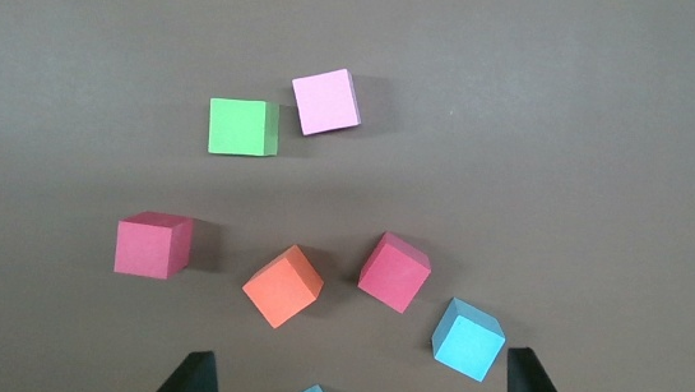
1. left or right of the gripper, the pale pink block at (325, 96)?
left
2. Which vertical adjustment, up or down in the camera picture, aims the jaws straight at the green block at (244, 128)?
up
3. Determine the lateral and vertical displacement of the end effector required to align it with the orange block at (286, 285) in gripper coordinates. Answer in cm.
10.6 centimetres left, then 10.4 centimetres down
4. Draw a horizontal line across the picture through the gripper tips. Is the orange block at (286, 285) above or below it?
above
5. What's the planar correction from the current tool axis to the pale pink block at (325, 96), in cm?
5.9 centimetres left, then 10.1 centimetres up
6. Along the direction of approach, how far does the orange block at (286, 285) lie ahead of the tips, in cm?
37.1 centimetres
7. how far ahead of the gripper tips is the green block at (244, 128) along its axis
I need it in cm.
36.8 centimetres
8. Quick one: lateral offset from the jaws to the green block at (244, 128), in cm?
14.6 centimetres left
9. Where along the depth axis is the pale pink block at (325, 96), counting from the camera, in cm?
51.5 centimetres
